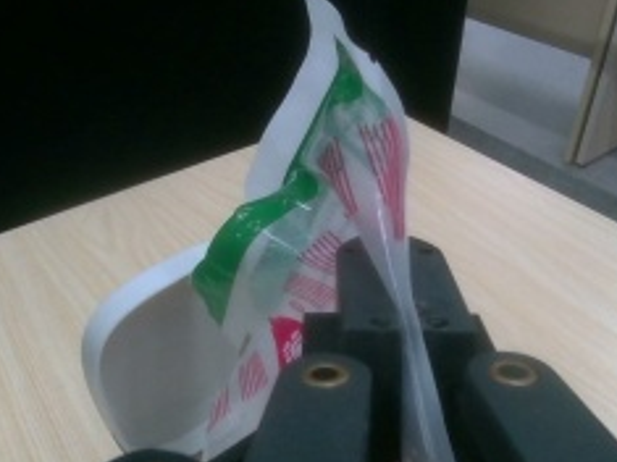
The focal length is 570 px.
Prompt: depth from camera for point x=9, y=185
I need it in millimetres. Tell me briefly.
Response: From the lens, point x=9, y=185 is about 807 mm away.

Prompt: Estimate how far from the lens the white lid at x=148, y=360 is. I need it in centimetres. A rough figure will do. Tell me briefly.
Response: The white lid at x=148, y=360 sits 18 cm from the camera.

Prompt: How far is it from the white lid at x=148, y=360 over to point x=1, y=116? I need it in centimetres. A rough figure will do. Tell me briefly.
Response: The direct distance between the white lid at x=148, y=360 and point x=1, y=116 works out to 70 cm.

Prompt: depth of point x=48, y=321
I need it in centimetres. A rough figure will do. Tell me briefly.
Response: The z-distance from the camera to point x=48, y=321 is 40 cm.

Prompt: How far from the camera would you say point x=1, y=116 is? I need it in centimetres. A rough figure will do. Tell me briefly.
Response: Looking through the camera, point x=1, y=116 is about 76 cm away.

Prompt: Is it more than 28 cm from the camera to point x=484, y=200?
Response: Yes.

